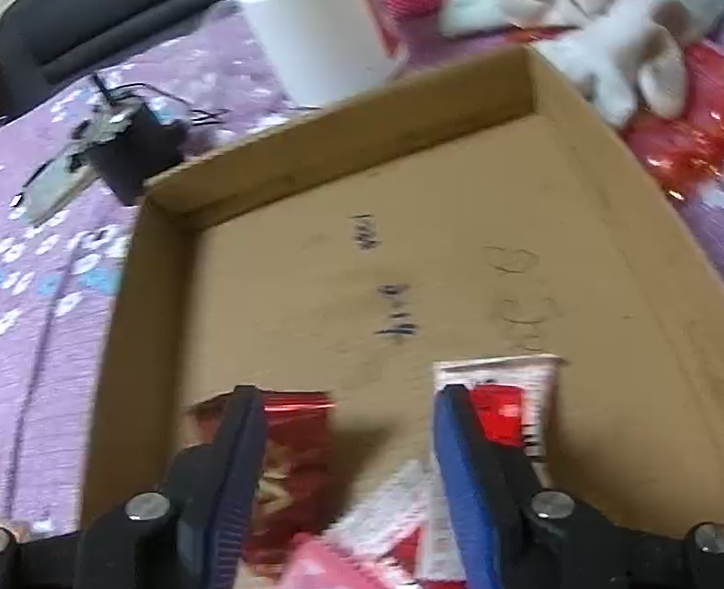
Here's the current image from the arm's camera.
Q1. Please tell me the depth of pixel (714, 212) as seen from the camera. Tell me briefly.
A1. Pixel (714, 212) sits about 18.3cm away.

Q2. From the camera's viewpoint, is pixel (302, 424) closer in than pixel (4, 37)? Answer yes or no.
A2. yes

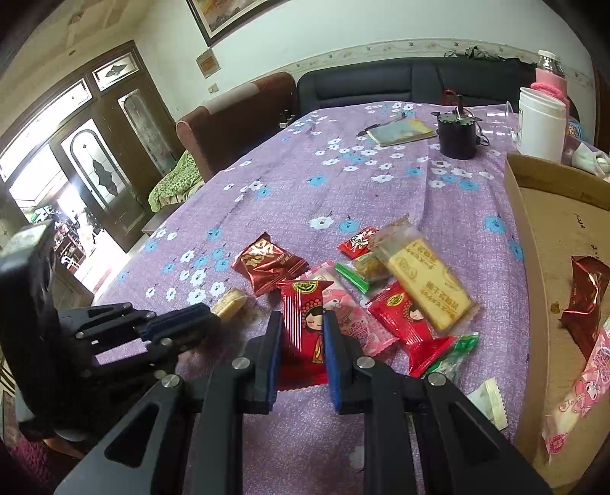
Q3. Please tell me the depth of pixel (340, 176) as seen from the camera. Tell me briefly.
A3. Pixel (340, 176) sits about 29.6cm away.

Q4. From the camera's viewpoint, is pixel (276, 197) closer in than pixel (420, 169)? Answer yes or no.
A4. no

